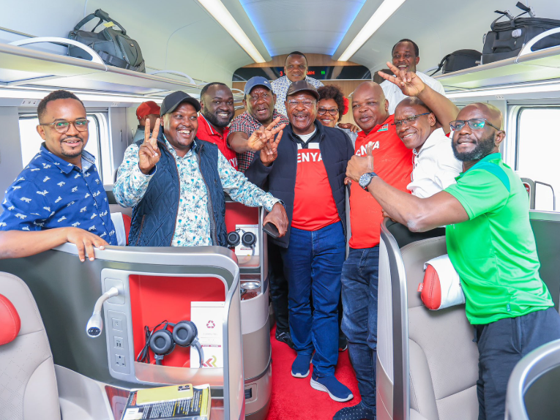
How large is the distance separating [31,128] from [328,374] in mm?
3653

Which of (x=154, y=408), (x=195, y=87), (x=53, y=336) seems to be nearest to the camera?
(x=154, y=408)

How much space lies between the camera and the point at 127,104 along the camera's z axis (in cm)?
622

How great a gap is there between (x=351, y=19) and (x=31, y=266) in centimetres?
745

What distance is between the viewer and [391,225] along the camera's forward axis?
239 cm

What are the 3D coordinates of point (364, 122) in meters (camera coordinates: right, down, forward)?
(0.64, -0.66, 3.38)

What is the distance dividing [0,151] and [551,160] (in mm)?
5516

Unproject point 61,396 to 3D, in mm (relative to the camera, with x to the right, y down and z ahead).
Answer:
(-936, 797, 1891)

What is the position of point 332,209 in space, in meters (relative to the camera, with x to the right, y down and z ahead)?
(0.41, 0.00, 3.45)

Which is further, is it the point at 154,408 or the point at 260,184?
the point at 260,184

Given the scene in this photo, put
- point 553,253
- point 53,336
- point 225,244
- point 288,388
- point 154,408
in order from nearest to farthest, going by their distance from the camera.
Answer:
point 154,408
point 53,336
point 553,253
point 225,244
point 288,388

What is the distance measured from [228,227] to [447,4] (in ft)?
12.9

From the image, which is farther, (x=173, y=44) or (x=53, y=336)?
(x=173, y=44)

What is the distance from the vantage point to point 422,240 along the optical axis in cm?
227

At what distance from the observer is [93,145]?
5.96 metres

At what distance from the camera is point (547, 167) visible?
16.8 ft

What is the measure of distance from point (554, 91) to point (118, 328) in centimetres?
415

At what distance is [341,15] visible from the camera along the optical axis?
756 centimetres

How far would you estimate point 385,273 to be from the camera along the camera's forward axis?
218 cm

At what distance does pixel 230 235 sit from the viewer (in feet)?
11.0

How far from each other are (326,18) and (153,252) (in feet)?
24.2

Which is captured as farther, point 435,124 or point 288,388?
point 288,388

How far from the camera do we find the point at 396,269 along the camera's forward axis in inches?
76.6
